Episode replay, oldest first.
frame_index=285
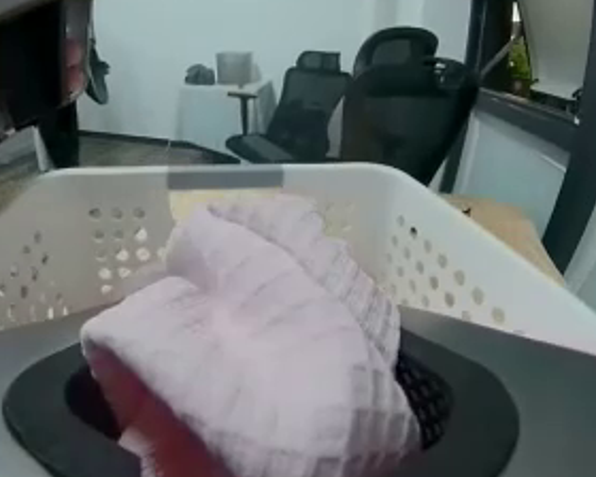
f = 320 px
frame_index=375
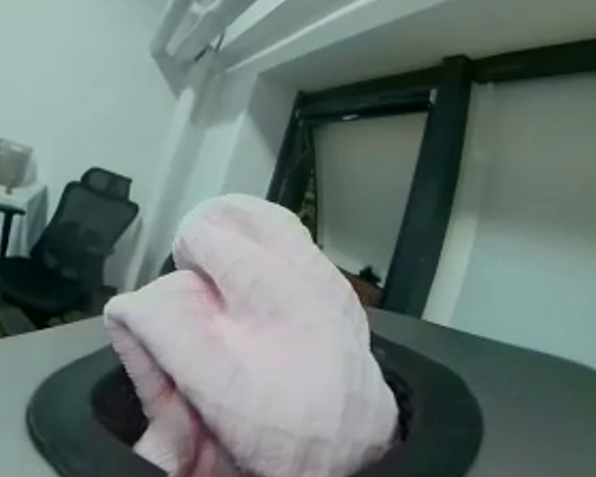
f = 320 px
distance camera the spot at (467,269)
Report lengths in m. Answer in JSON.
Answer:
{"result_m": 0.90}
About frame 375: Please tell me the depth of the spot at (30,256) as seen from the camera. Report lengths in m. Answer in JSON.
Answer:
{"result_m": 1.60}
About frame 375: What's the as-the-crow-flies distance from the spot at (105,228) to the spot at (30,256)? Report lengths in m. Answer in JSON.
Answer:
{"result_m": 0.50}
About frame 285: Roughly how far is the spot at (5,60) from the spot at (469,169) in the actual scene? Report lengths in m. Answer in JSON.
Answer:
{"result_m": 1.84}
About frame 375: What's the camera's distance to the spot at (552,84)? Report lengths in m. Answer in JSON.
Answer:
{"result_m": 0.71}
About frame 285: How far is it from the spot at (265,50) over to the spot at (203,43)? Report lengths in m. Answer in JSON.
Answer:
{"result_m": 0.57}
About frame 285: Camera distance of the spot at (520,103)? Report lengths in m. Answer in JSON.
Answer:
{"result_m": 1.03}
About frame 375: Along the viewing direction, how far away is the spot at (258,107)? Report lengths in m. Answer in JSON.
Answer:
{"result_m": 1.52}
